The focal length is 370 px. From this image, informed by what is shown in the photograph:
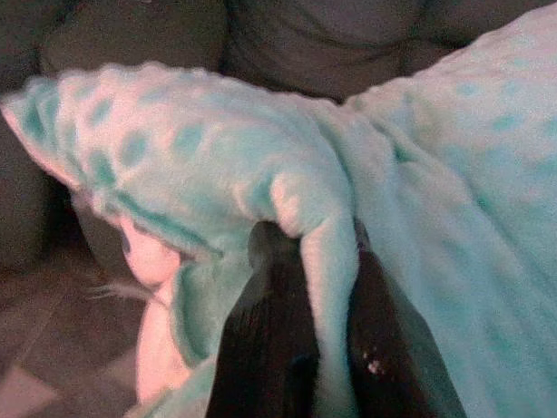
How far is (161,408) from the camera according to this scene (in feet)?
0.28

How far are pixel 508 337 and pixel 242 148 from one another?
0.329ft

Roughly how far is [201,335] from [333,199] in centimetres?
6.0

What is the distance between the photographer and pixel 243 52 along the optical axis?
920 millimetres

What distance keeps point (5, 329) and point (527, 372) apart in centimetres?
98.8

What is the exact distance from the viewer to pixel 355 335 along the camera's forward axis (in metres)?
0.06

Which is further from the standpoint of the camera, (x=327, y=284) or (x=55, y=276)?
(x=55, y=276)

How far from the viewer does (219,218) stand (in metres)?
0.10

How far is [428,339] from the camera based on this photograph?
0.07 metres

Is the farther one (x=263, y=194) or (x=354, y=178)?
(x=354, y=178)

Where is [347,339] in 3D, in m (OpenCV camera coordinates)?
(0.012, 0.022, 0.063)

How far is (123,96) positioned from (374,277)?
0.320 feet

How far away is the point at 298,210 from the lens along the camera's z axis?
74 millimetres

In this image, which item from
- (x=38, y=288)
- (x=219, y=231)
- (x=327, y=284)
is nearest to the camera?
(x=327, y=284)

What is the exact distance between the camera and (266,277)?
0.224 ft

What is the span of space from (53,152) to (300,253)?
0.11 metres

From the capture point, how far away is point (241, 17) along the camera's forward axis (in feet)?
2.94

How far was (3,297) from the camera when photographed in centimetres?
84.0

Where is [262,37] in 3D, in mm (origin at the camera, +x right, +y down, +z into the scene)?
(-39, -423, 901)

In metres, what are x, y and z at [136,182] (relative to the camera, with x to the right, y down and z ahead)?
(-0.041, -0.008, 0.108)

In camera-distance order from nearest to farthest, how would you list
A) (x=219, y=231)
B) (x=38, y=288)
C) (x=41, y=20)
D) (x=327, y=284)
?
1. (x=327, y=284)
2. (x=219, y=231)
3. (x=41, y=20)
4. (x=38, y=288)

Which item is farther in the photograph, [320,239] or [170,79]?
[170,79]

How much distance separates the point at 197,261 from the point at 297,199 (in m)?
0.05
